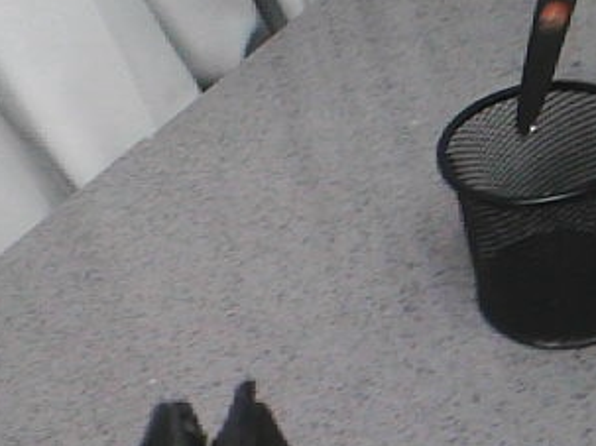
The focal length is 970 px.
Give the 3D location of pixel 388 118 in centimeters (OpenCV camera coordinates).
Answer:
(6.0, -7.0, 65.3)

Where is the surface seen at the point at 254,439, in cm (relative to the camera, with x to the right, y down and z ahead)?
(-0.5, 2.2, 10.1)

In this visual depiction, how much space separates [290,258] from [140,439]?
14.0cm

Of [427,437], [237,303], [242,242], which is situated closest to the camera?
[427,437]

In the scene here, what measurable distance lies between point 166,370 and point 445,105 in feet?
0.851

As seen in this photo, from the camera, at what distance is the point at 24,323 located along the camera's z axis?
594mm

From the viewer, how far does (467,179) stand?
0.471 metres

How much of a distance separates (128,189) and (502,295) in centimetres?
29.5

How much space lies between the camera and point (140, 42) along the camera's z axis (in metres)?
0.679

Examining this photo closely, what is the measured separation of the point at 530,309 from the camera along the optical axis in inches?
18.70

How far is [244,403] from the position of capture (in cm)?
10.9

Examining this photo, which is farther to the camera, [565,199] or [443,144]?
[443,144]

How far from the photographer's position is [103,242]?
634mm

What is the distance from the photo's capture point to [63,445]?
0.512 meters

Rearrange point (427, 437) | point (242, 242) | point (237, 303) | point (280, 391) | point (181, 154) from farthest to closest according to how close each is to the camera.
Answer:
point (181, 154) > point (242, 242) > point (237, 303) > point (280, 391) > point (427, 437)

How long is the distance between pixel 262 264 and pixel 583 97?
0.689 ft

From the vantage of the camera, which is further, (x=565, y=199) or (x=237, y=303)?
(x=237, y=303)

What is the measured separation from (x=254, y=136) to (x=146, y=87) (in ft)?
0.294

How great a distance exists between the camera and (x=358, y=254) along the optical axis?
1.850 feet

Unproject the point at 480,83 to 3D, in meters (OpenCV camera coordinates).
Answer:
(0.120, -0.093, 0.654)

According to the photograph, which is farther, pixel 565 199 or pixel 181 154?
pixel 181 154

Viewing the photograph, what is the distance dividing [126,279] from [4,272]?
9.8cm

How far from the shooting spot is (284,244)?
586mm
